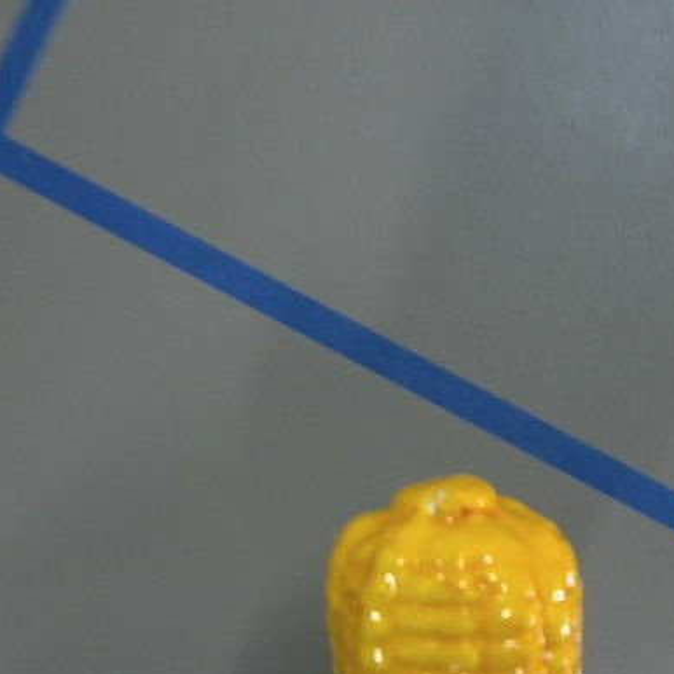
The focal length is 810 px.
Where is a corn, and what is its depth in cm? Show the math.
Pixel: (453, 585)
Endpoints: (334, 656), (580, 656)
Apparent size = 580 − 334 = 246 px
Physical size ≈ 4.8 cm
Depth = focal length × physical size / apparent size = 810 × 4.8 / 246 = 15.8 cm
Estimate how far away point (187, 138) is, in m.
0.223
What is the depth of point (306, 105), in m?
0.222
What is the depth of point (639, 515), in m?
0.227
